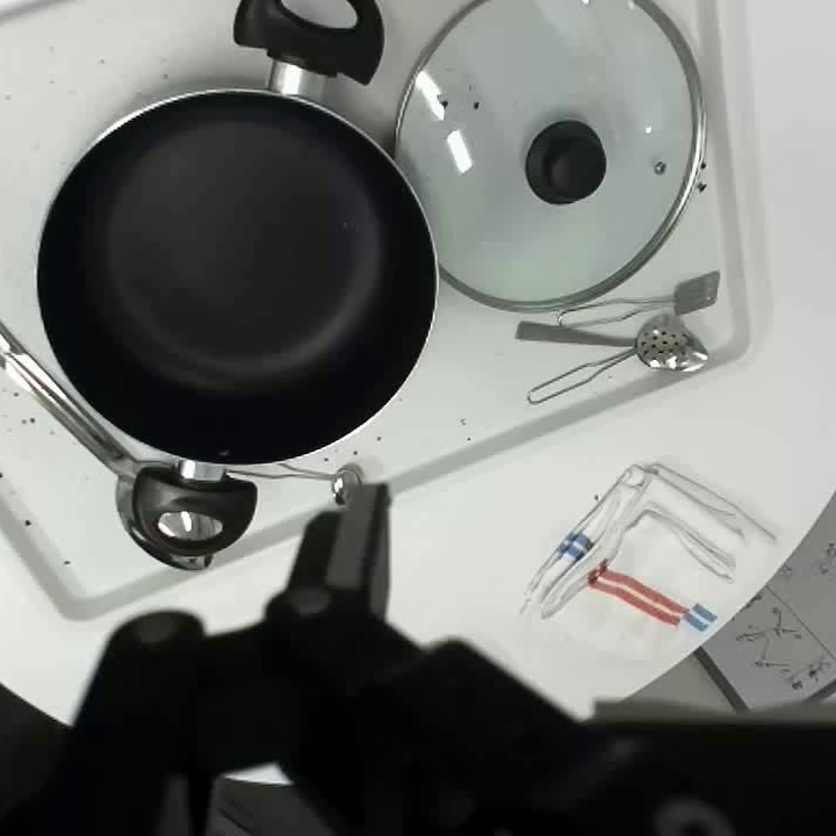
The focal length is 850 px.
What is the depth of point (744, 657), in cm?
127.2
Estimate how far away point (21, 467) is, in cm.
65.5
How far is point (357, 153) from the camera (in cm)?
56.8
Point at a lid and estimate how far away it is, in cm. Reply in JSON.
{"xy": [553, 114], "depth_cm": 63.0}
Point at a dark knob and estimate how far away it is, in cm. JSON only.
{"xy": [568, 158], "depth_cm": 60.2}
